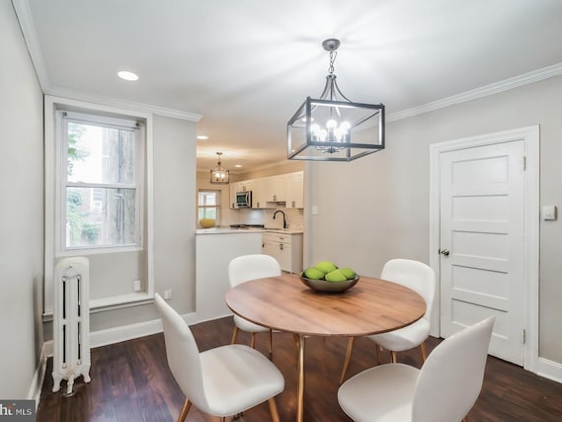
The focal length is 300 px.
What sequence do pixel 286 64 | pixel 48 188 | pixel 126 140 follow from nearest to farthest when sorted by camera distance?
pixel 286 64 → pixel 48 188 → pixel 126 140

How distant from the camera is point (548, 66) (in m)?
2.22

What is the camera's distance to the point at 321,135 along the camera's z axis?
5.79 feet

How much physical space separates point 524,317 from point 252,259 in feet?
7.51

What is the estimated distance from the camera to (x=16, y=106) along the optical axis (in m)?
1.69

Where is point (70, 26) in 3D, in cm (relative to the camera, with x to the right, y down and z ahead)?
(-124, -109, 178)

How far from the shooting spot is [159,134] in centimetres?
322

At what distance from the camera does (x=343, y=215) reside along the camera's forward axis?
13.0 feet

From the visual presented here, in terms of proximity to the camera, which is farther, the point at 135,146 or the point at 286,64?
the point at 135,146

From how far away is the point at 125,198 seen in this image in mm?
3193

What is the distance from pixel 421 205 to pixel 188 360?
273cm

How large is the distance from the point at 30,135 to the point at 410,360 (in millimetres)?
3398

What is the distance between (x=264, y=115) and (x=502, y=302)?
116 inches

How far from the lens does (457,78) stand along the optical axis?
2431 mm

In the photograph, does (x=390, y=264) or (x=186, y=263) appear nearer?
(x=390, y=264)

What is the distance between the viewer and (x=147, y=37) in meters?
1.87

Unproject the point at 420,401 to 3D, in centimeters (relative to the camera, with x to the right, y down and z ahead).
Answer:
(49, 66, 104)

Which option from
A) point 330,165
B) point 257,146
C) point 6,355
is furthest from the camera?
point 257,146

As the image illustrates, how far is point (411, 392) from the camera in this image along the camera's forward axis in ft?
4.31

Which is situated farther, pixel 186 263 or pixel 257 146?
pixel 257 146

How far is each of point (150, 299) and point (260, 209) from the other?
4576 mm

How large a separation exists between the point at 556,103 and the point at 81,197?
13.7 feet

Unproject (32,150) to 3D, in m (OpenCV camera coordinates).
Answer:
(-1.78, -0.43, 2.15)
